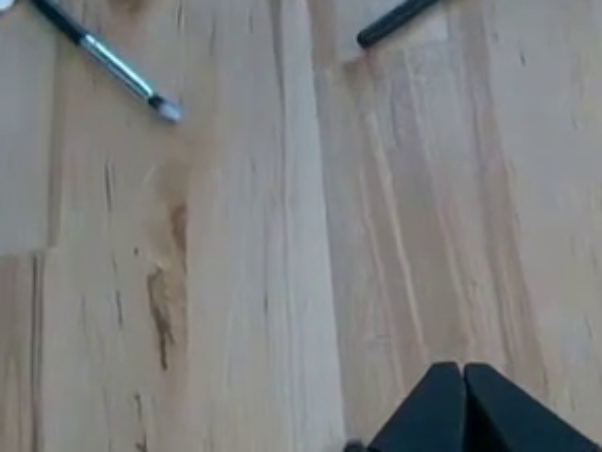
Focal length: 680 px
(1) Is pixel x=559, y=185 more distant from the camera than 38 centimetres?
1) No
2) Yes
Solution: 1)
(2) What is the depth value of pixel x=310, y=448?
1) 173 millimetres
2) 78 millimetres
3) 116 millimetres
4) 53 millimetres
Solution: 1)
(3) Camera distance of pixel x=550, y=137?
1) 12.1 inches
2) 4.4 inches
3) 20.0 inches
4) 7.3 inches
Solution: 4)
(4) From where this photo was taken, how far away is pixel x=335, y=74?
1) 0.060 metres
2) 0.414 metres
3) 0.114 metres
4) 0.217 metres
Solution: 4)
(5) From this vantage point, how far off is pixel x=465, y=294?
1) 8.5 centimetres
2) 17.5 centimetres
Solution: 2)
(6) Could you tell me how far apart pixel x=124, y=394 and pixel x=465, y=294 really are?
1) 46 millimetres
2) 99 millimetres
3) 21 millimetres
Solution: 2)
